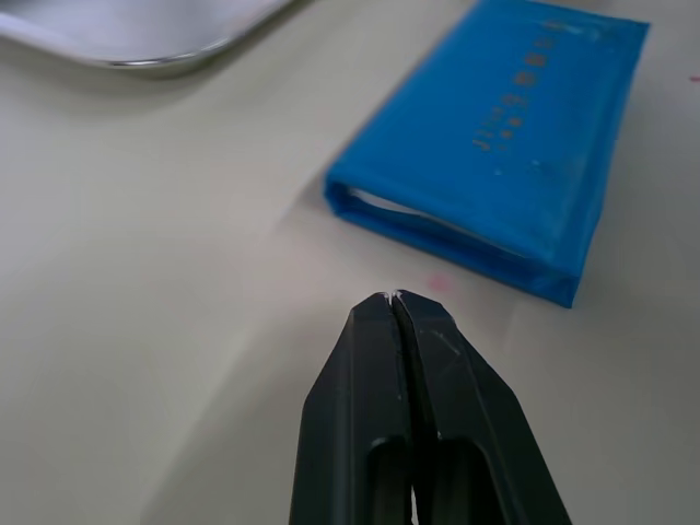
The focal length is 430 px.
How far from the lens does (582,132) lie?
0.499 feet

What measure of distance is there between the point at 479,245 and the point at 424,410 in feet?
0.32

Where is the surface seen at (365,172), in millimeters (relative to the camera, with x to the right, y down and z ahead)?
(5, -30, 144)

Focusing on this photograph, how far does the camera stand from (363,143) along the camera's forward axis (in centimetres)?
15.3

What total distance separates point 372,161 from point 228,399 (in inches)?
3.48

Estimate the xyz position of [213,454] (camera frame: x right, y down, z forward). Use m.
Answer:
(-0.036, 0.050, 0.113)

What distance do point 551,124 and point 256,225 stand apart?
11.5 cm

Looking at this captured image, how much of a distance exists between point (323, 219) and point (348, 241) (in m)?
0.01

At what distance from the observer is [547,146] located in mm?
147

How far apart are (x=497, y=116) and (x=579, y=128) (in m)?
0.03

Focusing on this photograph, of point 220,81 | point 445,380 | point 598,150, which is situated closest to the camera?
point 445,380

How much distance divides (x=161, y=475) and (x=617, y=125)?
0.19 m

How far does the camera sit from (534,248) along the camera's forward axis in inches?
4.96

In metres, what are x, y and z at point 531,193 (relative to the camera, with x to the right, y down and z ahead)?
(0.058, -0.023, 0.138)

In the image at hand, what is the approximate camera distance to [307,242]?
0.16 m

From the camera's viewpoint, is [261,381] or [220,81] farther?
[220,81]

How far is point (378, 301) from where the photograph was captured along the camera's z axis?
0.281 feet

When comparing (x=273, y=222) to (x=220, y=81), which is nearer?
(x=273, y=222)

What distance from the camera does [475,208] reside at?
13.4cm

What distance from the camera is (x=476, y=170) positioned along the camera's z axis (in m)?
0.14

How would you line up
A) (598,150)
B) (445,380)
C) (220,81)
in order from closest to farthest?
(445,380) → (598,150) → (220,81)

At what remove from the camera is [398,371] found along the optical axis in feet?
0.22

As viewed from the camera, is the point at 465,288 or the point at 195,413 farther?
the point at 465,288
